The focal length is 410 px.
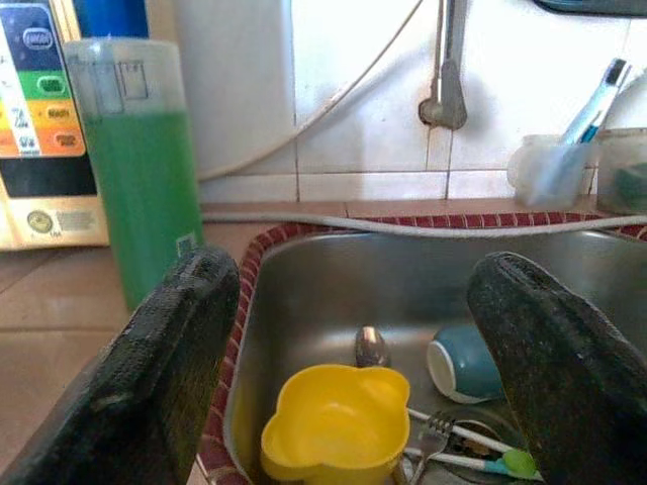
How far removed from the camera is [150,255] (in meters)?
0.248

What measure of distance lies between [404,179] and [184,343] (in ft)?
1.521

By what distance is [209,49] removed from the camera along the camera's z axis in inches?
17.27

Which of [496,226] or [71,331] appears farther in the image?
[496,226]

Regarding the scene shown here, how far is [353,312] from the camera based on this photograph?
46.3 centimetres

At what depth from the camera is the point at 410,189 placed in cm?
51.2

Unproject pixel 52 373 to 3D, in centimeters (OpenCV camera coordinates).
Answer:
(-15.0, 7.4, 22.1)

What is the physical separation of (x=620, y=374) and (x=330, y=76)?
446mm

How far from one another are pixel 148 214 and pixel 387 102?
0.323 meters

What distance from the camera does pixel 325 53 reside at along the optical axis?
0.447 m

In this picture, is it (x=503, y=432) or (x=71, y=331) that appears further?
(x=503, y=432)

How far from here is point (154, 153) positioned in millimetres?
229

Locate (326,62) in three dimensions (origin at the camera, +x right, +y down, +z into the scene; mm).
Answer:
(-2, -195, 451)

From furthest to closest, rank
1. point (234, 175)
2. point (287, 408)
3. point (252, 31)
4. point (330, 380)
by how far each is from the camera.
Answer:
point (234, 175)
point (252, 31)
point (330, 380)
point (287, 408)

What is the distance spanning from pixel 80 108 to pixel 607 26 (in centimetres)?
53.1

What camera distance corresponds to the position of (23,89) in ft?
0.913

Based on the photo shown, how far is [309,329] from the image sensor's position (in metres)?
0.439

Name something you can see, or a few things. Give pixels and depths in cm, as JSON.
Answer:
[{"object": "yellow bowl", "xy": [338, 423], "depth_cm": 33.3}]
